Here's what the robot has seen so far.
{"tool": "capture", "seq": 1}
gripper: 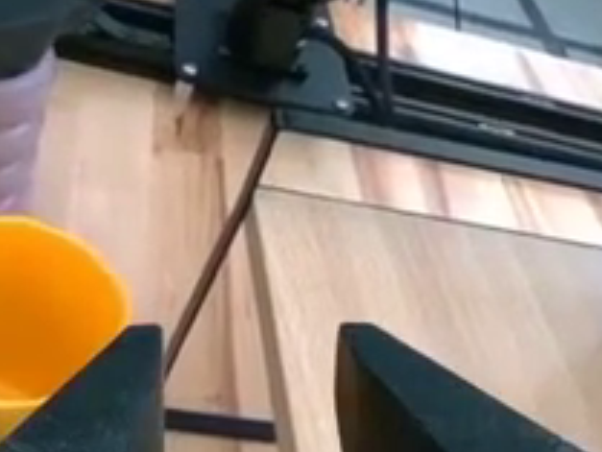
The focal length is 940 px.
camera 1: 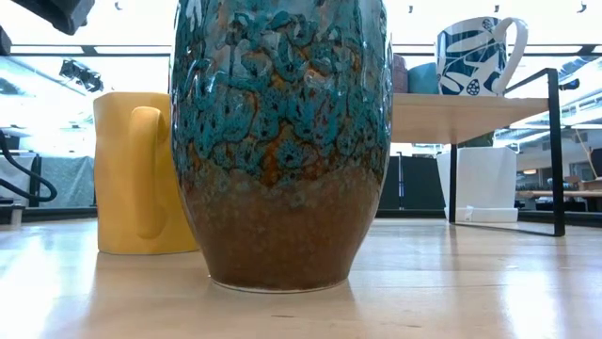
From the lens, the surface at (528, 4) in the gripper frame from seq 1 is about 3077 mm away.
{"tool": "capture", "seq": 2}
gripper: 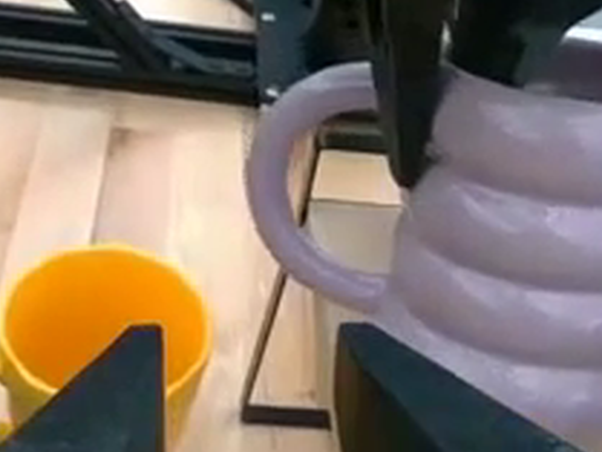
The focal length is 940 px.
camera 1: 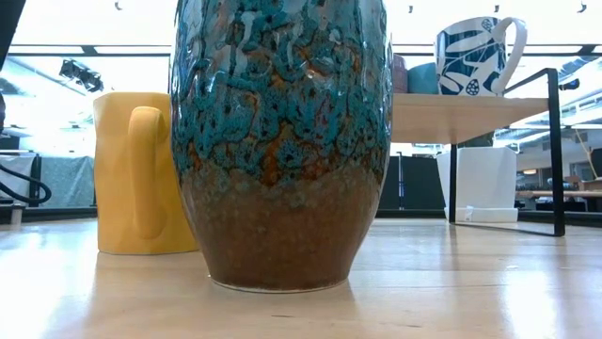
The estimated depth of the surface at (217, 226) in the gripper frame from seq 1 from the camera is 542 mm.
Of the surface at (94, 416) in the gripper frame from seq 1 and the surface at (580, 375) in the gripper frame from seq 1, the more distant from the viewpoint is the surface at (580, 375) in the gripper frame from seq 1.
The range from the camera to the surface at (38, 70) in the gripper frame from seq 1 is 415 mm.
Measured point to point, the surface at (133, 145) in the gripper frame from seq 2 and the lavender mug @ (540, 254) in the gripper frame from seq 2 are 410 mm apart.
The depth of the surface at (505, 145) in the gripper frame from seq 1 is 706 mm.
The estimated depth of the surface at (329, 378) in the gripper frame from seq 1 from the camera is 288 mm.
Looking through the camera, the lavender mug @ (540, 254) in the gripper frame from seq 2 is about 263 mm away.
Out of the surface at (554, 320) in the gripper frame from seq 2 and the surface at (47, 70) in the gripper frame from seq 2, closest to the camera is the surface at (554, 320) in the gripper frame from seq 2.
